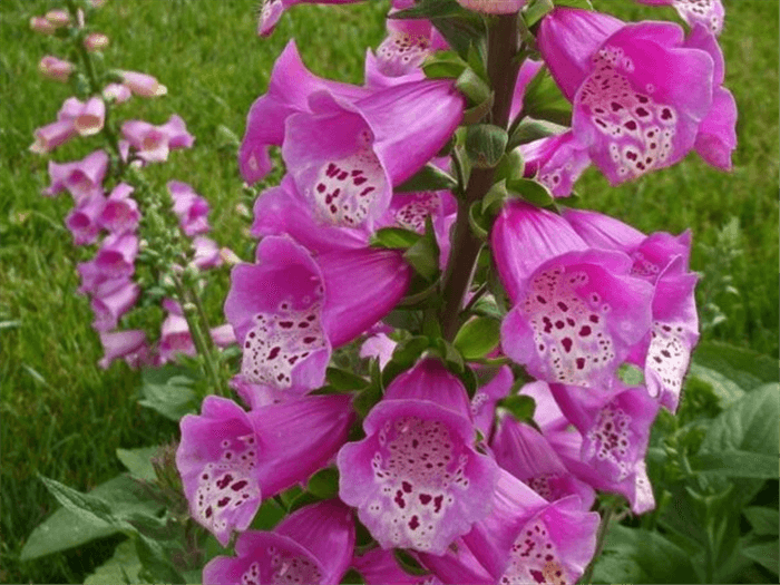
- Does the drooping flower bell at pixel (x=419, y=464) measure wider than 2.2 cm across? Answer yes or no.
- yes
- Next, the distance between the green leaf at pixel (x=84, y=528) and the drooping flower bell at pixel (x=419, y=464).
- 28.4 cm
- Out of the green leaf at pixel (x=84, y=528) and the thick green stem at pixel (x=479, y=176), which one is the farther away?
- the green leaf
- The foxglove flower at pixel (x=666, y=296), length end to end?
- 4.5 cm
- If I'm looking through this camera, how far away is the foxglove flower at pixel (x=666, y=296)?
- 43.1 cm
